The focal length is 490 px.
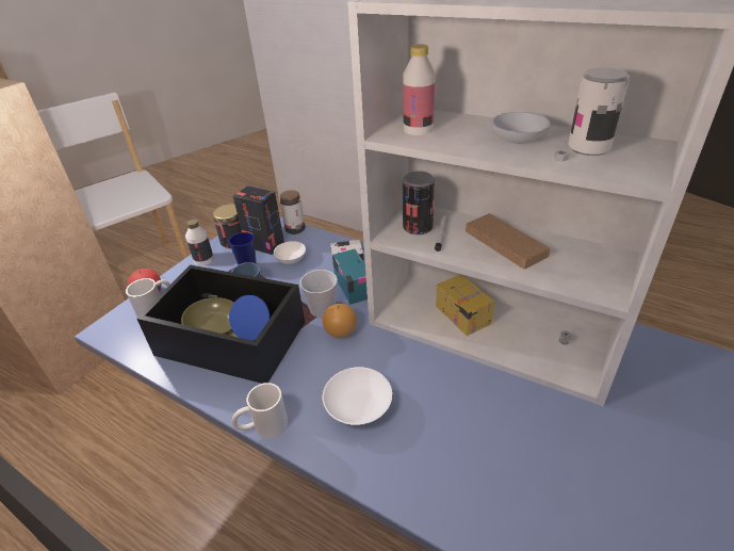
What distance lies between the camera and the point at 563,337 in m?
1.07

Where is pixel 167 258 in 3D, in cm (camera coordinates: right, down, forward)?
(-108.1, -9.3, 262.3)

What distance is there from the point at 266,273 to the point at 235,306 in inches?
10.66

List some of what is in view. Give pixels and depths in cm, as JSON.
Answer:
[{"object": "jar", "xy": [226, 223], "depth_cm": 141.2}, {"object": "can", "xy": [418, 203], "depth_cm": 98.9}, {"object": "bowl", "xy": [357, 395], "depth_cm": 101.9}, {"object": "box", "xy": [260, 217], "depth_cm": 136.0}]

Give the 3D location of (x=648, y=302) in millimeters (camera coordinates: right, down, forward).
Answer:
(1237, 116, 2174)

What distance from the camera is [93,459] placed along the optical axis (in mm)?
1698

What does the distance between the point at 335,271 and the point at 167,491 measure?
3.114ft

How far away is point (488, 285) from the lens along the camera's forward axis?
1188mm

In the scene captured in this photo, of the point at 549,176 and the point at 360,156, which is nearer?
the point at 549,176

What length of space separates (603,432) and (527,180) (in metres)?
0.50

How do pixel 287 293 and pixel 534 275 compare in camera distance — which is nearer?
pixel 534 275

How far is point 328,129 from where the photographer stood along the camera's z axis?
96.04 inches

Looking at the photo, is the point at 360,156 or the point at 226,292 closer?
the point at 360,156

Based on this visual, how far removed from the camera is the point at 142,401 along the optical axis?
1884 mm

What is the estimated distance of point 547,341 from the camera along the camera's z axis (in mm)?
1095

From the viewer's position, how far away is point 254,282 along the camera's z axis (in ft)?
3.80

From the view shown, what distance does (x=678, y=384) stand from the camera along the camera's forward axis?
1009mm

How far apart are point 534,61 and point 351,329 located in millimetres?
660
